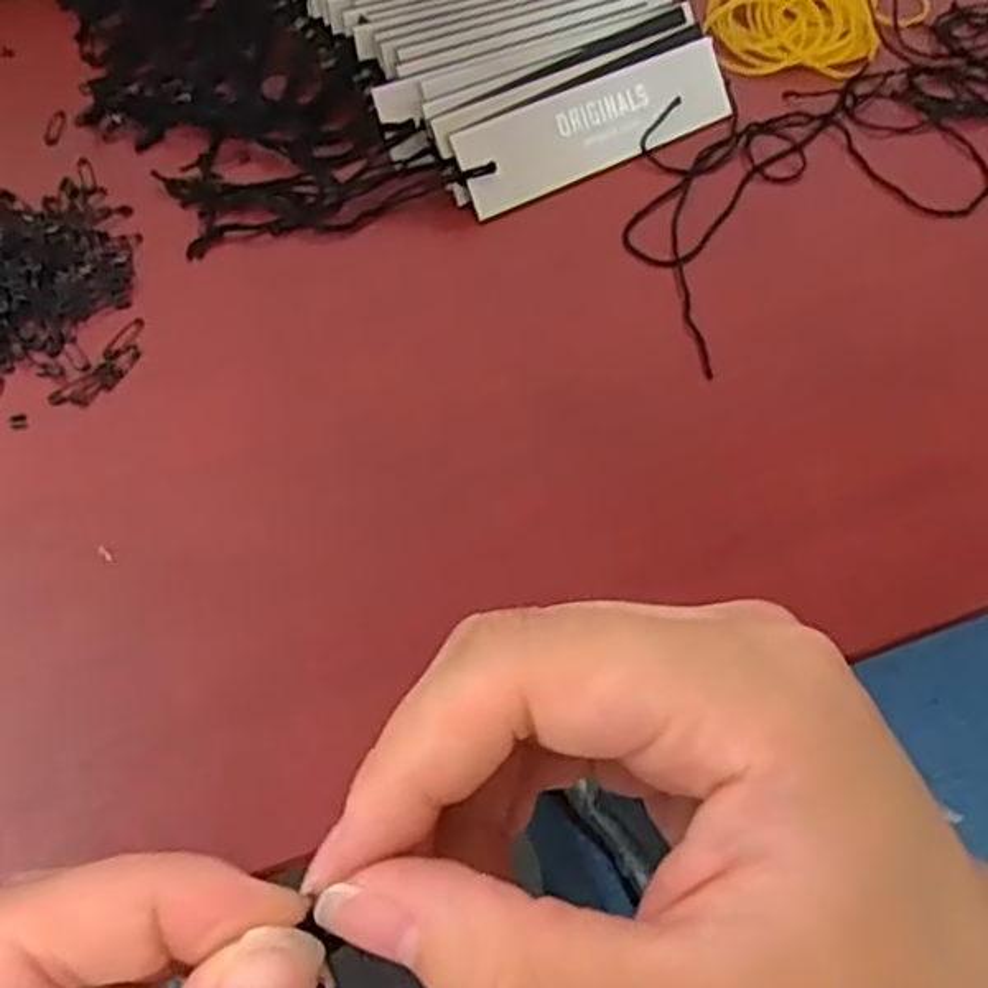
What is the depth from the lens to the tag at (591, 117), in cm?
37.7
